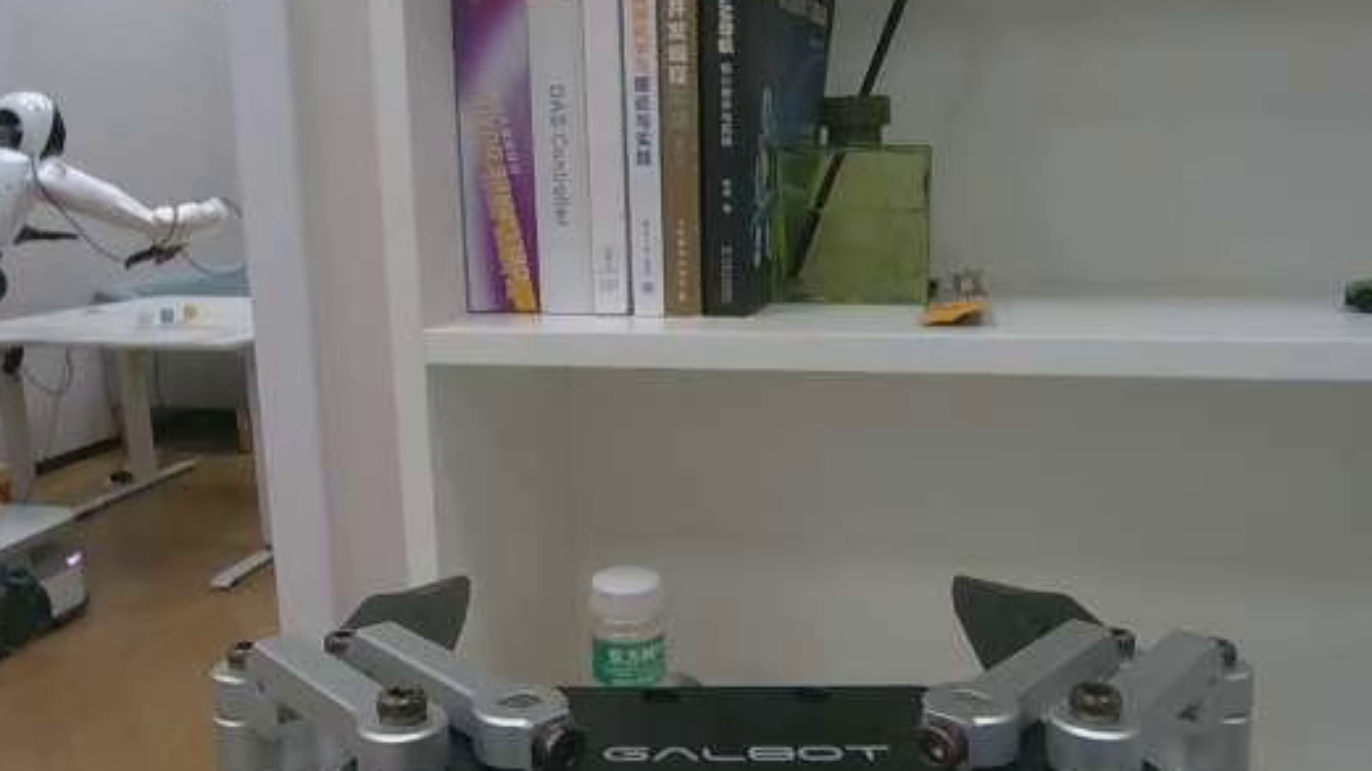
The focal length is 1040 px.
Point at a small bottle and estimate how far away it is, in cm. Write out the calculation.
Pixel: (630, 632)
Opposite edges: (593, 626), (664, 626)
Size in pixels = 664 − 593 = 71 px
Actual size ≈ 3.9 cm
Depth = focal length × actual size / size in pixels = 1040 × 3.9 / 71 = 57.1 cm
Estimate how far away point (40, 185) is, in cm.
268.9
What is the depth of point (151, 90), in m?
4.660
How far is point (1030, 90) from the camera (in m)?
0.671
